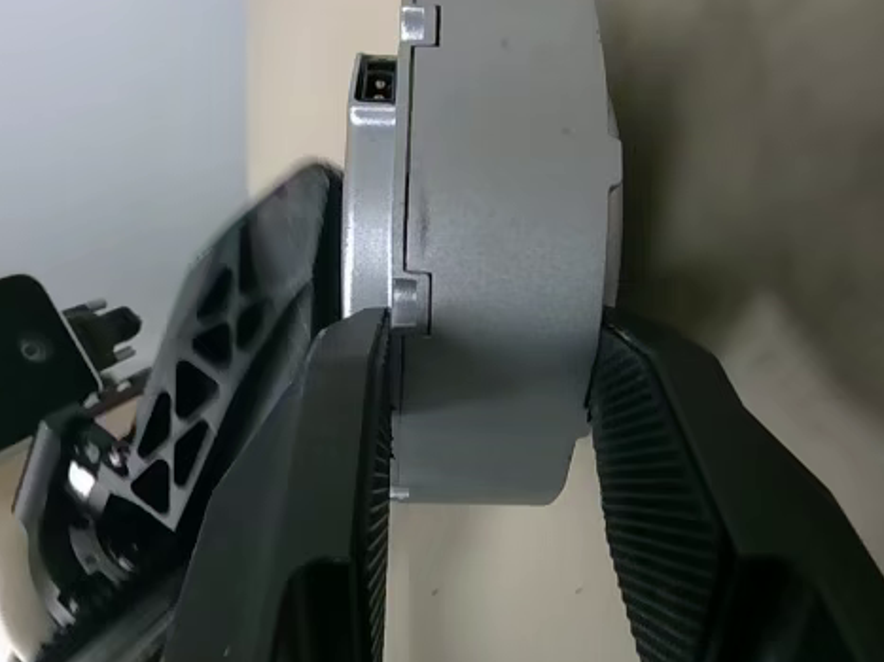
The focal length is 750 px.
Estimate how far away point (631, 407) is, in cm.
7.8
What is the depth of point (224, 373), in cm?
12.1
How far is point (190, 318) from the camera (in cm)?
12.3
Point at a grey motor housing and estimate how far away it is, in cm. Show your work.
Position in the image: (481, 144)
Edges: (344, 224), (620, 232)
Apparent size = √((620 − 344)² + (232 − 224)²) = 276 px
True size ≈ 3.4 cm
Distance from the camera = focal length × true size ÷ apparent size = 750 × 3.4 ÷ 276 = 9.2 cm
